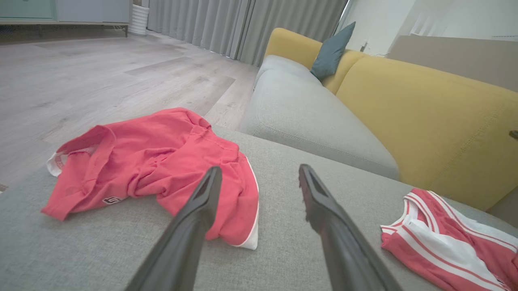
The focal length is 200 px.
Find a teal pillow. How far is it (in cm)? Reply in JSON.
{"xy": [324, 67], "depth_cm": 174.3}
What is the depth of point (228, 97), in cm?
171.8
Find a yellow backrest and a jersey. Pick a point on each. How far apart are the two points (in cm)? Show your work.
Yellow backrest: at (439, 116), depth ≈ 64.0 cm
Jersey: at (144, 156), depth ≈ 24.0 cm
Offset across the image ≈ 75.4 cm
Depth offset = 64.0 − 24.0 = 40.0 cm
Distance = √(offset across the image² + depth offset²) = √(75.4² + 40.0²) = 85.4 cm
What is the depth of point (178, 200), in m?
0.198
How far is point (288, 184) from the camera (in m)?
0.316
